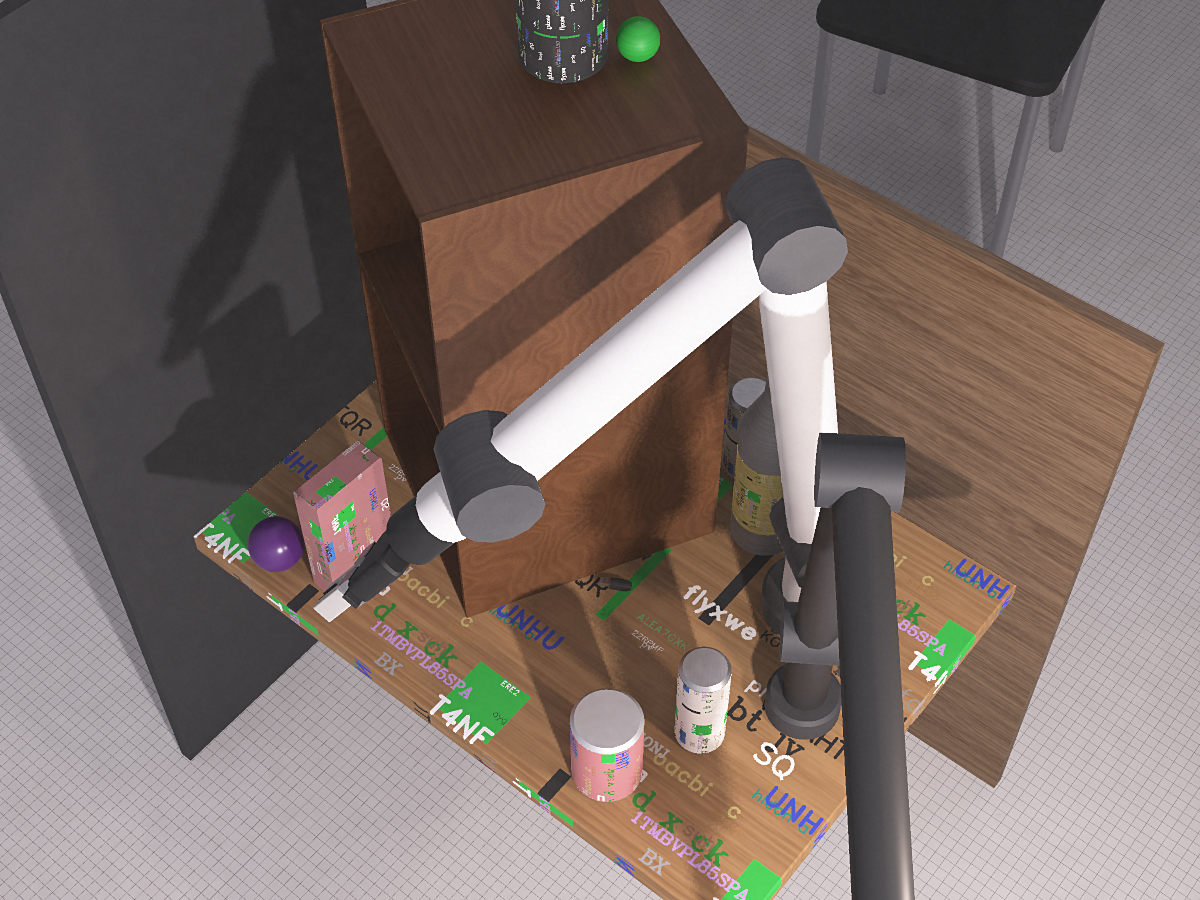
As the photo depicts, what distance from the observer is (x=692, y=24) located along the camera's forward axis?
12.379 feet

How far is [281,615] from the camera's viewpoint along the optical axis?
8.811 ft

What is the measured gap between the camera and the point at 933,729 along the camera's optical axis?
8.740 feet

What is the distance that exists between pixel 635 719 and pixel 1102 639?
1.324 metres

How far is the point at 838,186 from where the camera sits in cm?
203.5

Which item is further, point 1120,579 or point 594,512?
point 1120,579

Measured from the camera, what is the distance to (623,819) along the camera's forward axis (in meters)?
1.797

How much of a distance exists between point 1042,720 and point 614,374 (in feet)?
4.975

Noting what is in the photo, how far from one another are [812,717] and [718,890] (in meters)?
0.206

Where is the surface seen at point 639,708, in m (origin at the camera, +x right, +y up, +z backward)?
(0.039, -0.257, -1.753)

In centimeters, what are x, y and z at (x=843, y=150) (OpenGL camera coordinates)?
(48.8, 60.0, -352.8)

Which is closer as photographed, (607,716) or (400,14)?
(400,14)

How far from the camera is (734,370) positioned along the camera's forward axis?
94.72 inches

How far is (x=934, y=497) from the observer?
229.2 centimetres

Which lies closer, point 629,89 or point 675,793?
point 629,89

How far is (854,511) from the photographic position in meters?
1.371

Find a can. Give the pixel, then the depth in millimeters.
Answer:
(607, 744), 1726 millimeters

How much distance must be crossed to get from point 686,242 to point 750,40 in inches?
88.14

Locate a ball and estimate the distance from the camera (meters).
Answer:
[276, 544], 1.940 meters
